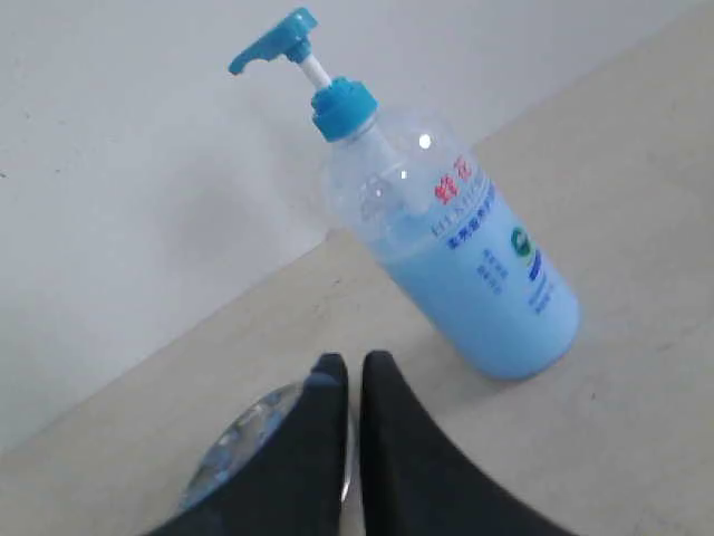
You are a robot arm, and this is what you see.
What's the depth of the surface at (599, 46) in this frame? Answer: 60.2 centimeters
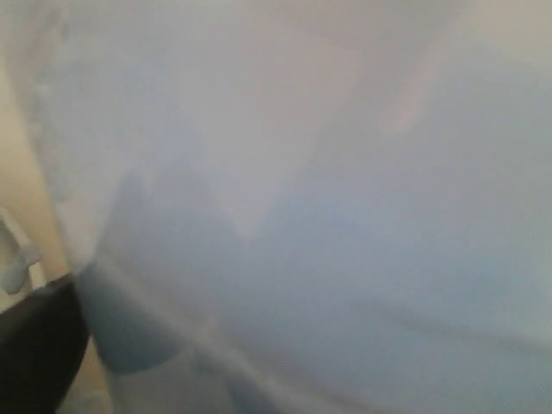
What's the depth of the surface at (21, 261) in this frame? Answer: 16.9 centimeters
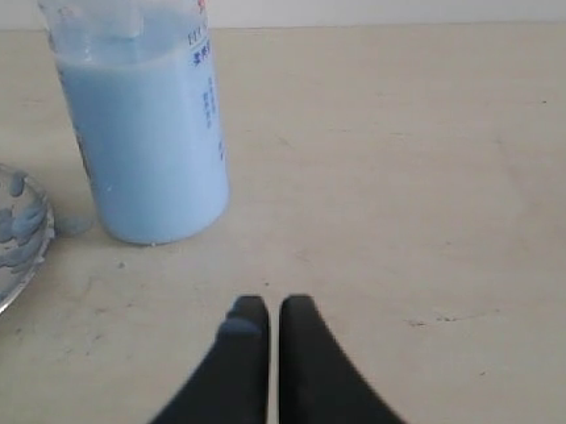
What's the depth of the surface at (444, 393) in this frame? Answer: 32.0 centimeters
